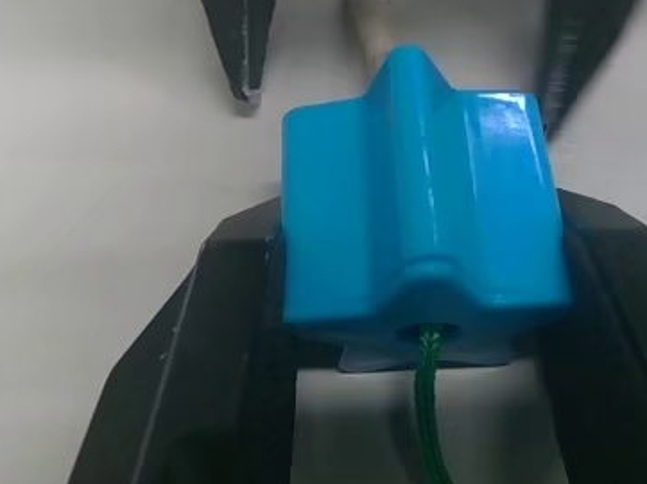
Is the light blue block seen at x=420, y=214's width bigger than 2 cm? Yep
